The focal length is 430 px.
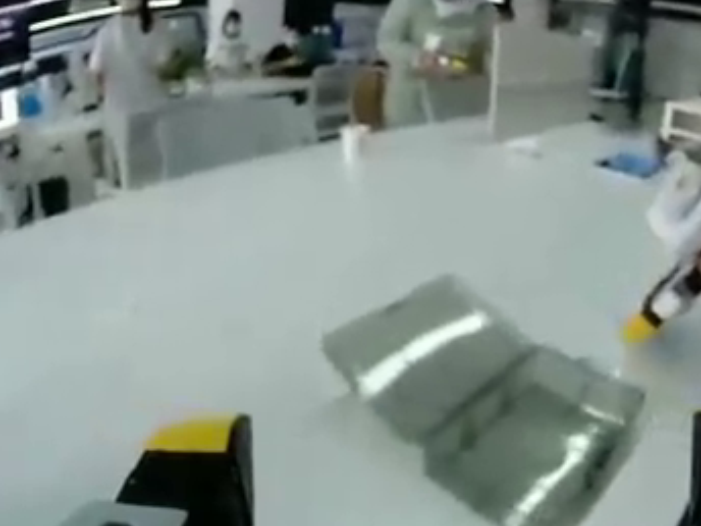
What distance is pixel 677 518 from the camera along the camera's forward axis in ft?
0.73

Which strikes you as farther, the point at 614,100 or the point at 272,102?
the point at 614,100

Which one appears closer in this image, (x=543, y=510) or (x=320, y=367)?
(x=543, y=510)

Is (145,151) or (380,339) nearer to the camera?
(380,339)

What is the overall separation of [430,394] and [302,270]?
33.2 cm

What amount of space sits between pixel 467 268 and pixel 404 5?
1.35 metres

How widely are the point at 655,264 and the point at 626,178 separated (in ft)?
1.60

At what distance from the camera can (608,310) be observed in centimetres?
47.7

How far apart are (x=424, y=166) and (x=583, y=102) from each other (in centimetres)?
95.9

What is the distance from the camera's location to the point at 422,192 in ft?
2.93

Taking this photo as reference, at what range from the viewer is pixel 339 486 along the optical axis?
0.32 metres

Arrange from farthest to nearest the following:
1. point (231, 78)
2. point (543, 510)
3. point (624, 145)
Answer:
point (231, 78) > point (624, 145) > point (543, 510)

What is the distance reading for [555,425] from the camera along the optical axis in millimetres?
338

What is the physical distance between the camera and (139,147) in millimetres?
1529

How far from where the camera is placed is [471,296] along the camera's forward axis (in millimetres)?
435

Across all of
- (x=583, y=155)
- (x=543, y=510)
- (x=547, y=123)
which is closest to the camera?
(x=543, y=510)

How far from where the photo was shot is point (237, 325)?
526 mm

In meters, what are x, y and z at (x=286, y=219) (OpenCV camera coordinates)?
(-0.122, -0.080, 0.808)

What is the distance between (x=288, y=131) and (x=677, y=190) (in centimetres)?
113.7

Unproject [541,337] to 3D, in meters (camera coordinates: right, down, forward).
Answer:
(0.212, 0.088, 0.454)

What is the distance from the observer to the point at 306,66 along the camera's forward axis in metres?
3.66

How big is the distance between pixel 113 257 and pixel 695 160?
153.7 cm

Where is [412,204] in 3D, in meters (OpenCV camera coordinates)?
(0.119, -0.113, 0.830)
